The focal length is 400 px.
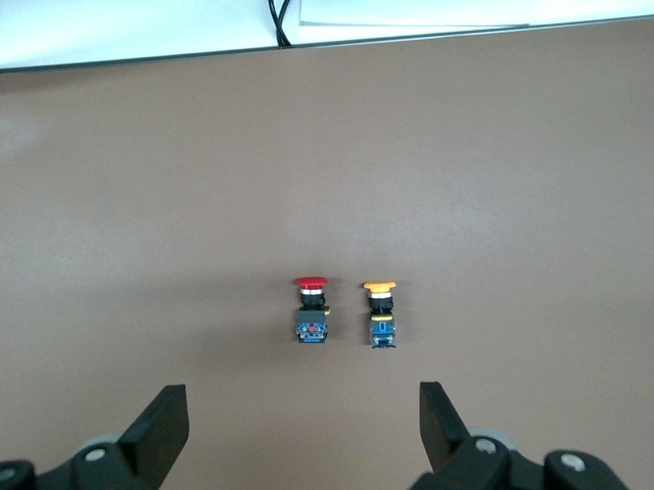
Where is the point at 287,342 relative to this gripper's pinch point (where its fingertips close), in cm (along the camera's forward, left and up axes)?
(34.3, 4.3, -6.3)

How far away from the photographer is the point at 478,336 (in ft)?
1.607

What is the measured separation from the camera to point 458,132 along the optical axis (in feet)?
1.613

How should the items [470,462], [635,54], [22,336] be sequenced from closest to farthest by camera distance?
[470,462]
[635,54]
[22,336]

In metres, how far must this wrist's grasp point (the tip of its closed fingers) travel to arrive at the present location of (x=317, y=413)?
0.373

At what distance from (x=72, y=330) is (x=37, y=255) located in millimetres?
111

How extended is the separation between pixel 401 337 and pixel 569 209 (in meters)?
0.261

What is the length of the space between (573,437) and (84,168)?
0.715 meters

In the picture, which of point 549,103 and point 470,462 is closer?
point 470,462

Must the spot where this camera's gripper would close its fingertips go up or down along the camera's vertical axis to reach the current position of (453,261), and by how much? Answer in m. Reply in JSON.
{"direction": "up", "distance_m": 0.041}

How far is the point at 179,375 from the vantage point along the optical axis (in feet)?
1.689

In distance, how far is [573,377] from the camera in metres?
0.482

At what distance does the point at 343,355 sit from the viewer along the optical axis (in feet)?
1.646

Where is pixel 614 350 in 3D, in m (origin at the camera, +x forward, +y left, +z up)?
(0.479, -0.349, -0.127)

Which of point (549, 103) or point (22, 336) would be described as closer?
point (549, 103)

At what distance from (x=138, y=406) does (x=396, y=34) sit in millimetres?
587

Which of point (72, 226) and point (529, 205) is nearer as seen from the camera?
point (529, 205)

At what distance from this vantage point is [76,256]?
524 millimetres

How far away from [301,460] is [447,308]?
0.881ft

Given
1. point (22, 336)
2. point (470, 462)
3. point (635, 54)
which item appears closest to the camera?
point (470, 462)

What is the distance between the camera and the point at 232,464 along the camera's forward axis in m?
0.509

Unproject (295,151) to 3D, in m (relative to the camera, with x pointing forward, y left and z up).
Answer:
(0.505, 0.043, 0.122)

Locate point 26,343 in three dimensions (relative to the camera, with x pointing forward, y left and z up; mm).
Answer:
(528, 409, -131)

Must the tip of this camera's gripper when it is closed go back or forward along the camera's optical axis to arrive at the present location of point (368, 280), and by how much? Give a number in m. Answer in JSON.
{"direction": "forward", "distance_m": 0.336}

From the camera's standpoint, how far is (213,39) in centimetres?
50.8

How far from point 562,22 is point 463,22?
12.2cm

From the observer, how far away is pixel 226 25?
19.72 inches
